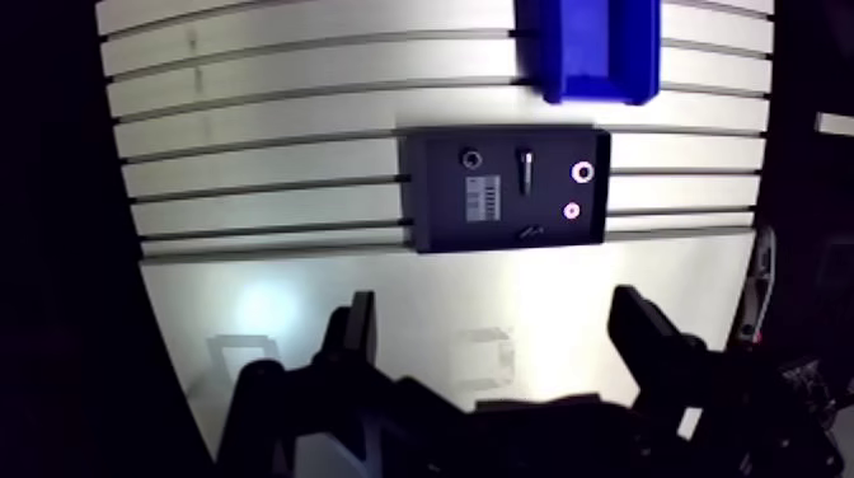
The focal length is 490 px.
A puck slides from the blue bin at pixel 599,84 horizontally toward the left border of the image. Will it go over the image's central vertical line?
Yes.
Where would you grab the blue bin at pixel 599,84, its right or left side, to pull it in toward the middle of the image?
Left.
